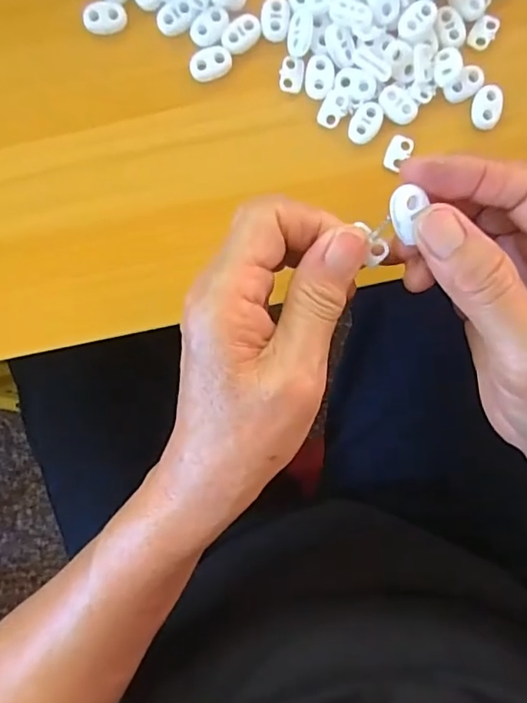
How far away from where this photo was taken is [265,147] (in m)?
0.29

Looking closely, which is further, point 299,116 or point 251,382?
point 299,116

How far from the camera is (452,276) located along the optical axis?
0.20 meters

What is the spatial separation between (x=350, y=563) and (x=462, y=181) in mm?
258

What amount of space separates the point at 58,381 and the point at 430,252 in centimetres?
30.9

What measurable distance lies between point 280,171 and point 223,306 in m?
0.13

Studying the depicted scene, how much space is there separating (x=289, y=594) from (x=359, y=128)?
282 millimetres

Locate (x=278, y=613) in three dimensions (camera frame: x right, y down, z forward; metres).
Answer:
(0.009, 0.159, 0.327)

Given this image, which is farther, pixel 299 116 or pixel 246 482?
pixel 299 116

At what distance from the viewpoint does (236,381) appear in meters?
0.20

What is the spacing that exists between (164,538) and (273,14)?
0.27m

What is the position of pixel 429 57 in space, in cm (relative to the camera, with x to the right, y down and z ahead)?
(8.8, -15.5, 28.4)

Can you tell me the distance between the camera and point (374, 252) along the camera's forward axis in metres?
0.21

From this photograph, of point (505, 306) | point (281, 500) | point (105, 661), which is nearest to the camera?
point (505, 306)

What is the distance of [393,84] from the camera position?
287 millimetres

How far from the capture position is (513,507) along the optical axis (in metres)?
0.32

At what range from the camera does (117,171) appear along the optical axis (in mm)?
287

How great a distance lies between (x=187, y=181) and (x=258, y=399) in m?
0.15

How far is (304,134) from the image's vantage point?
0.959ft

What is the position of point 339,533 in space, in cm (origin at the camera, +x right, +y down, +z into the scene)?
(5.3, 12.7, 37.4)

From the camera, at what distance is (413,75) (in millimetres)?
285

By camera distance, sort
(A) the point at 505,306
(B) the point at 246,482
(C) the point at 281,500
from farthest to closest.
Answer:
(C) the point at 281,500 → (B) the point at 246,482 → (A) the point at 505,306
